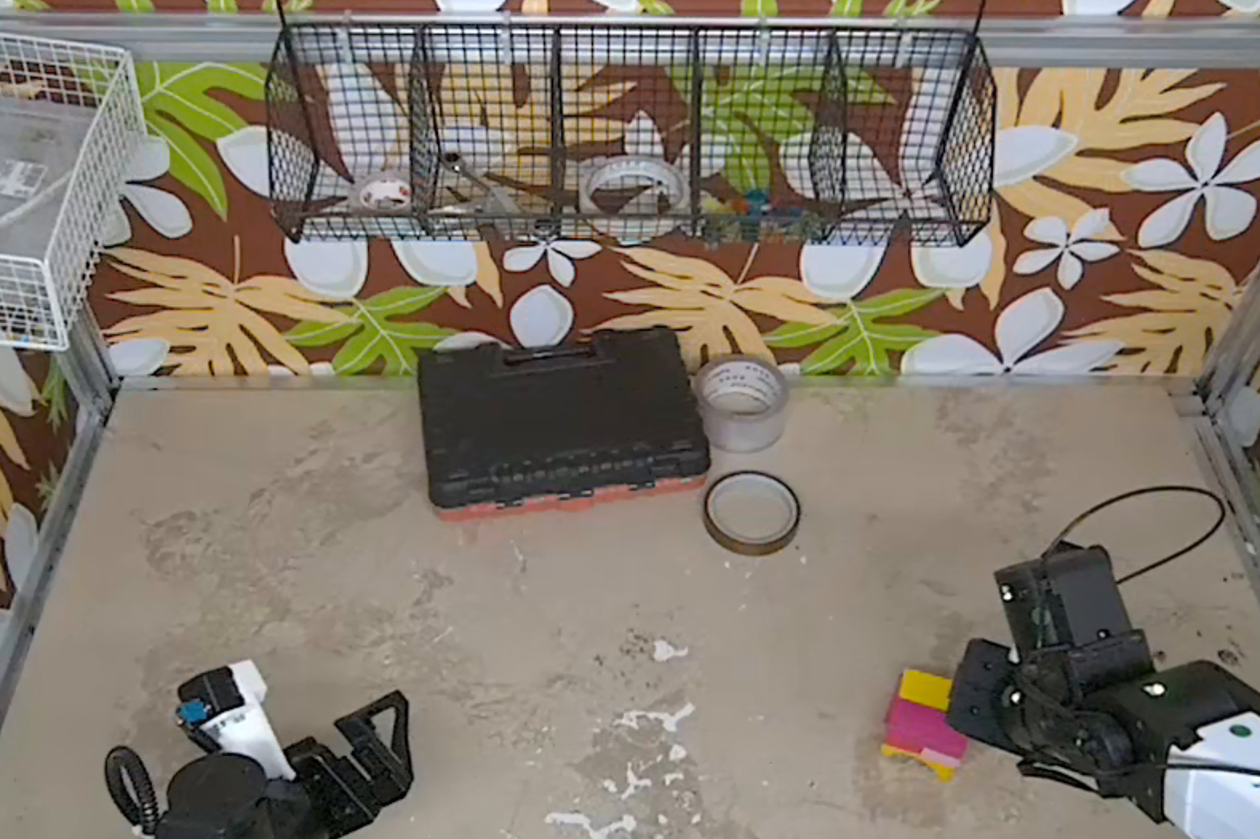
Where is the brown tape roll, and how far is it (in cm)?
(752, 513), 111.3 cm
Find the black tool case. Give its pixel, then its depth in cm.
(501, 430), 113.7 cm
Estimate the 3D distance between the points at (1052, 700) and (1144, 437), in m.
0.633
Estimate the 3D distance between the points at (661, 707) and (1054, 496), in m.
0.459
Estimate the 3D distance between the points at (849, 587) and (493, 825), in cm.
37.9
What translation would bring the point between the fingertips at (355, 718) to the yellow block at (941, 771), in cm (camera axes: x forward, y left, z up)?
5.1, -45.6, -5.1
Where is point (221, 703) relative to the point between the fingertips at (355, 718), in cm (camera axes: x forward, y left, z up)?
-11.1, 6.5, 3.0
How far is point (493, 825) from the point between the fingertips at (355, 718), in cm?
14.4
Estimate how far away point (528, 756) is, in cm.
96.8
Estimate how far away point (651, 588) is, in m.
1.075
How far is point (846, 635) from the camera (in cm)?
103.9
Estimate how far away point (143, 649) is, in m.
1.032
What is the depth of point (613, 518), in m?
1.114
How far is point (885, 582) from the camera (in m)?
1.060
